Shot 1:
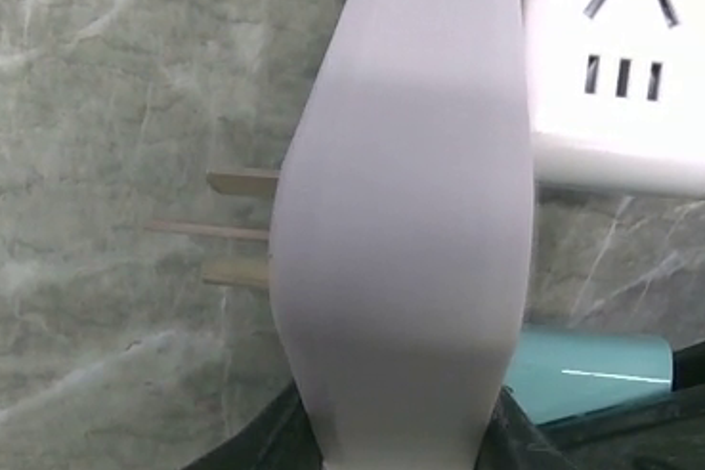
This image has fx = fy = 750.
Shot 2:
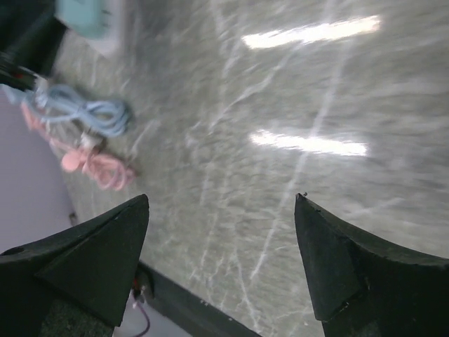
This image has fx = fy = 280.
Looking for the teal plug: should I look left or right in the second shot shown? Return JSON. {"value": "left"}
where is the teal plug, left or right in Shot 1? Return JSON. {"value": "right"}
